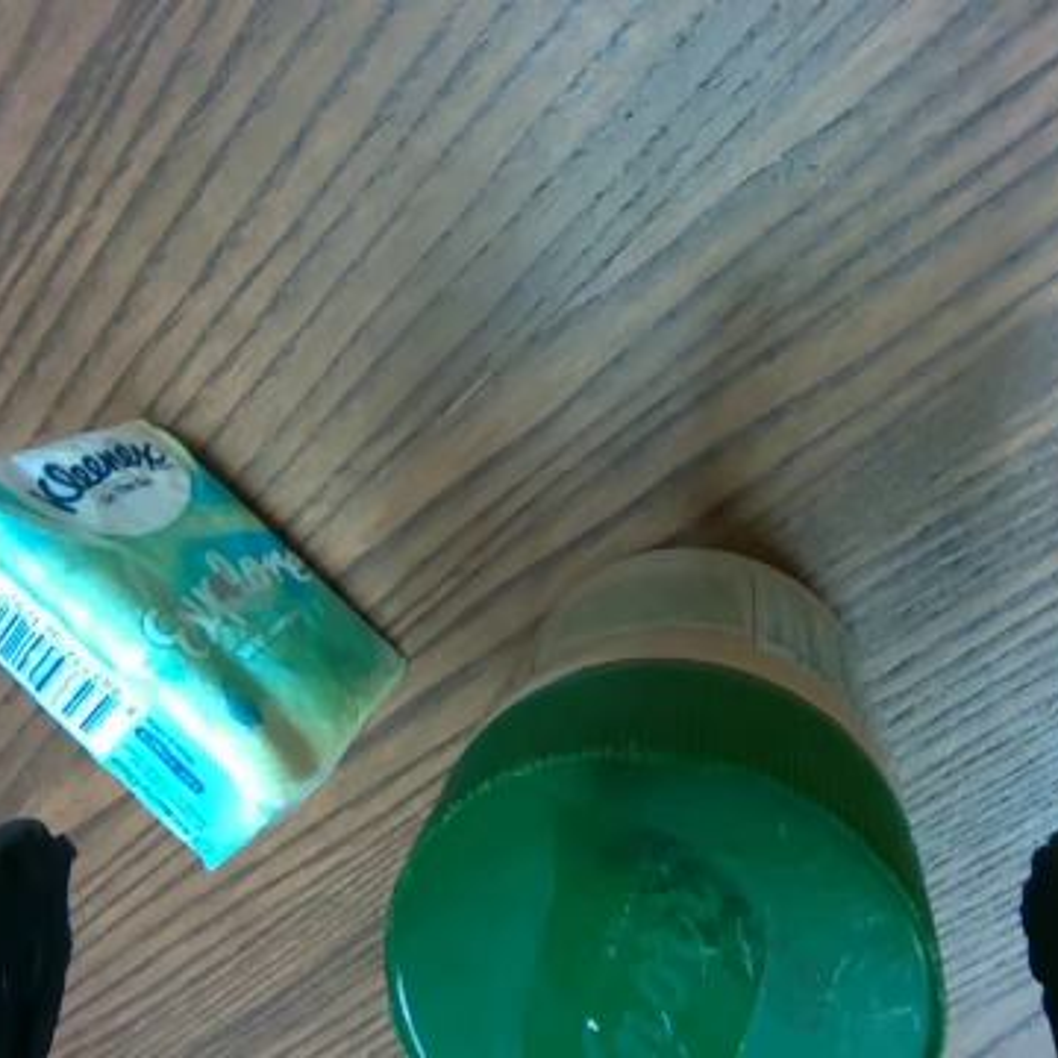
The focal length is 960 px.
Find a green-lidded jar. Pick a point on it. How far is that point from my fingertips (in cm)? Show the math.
Where the fingertips would meet: at (571, 873), depth ~ 9.5 cm
Green-lidded jar: at (662, 897), depth ~ 10.4 cm
Forward = object depth - fingertip depth = 10.4 - 9.5 = 0.9 cm
Right of the fingertips ~ 1.0 cm
Down from the fingertips ~ 0.6 cm
Straight-line distance = sqrt(forward**2 + right**2 + down**2) = sqrt(0.9**2 + 1.0**2 + 0.6**2) = 1.5 cm
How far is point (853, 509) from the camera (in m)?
0.175
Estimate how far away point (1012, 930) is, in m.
0.189
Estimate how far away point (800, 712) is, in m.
0.114
